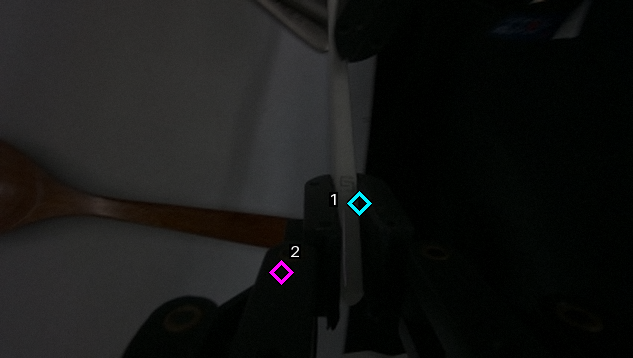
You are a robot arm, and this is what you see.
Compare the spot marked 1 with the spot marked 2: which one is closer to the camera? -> the spot marked 2
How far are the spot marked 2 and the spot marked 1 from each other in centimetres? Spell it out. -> four centimetres
